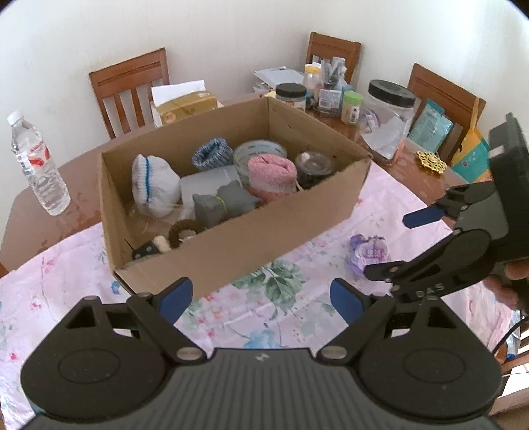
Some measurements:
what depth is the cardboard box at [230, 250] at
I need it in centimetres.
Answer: about 22.3 cm
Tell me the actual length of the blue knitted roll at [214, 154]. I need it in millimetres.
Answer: about 60 mm
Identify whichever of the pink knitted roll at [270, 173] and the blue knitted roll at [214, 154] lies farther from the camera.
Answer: the blue knitted roll
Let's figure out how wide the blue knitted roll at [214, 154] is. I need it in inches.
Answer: about 1.5 in
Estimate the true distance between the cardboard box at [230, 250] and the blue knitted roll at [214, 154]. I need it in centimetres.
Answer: about 17.4 cm
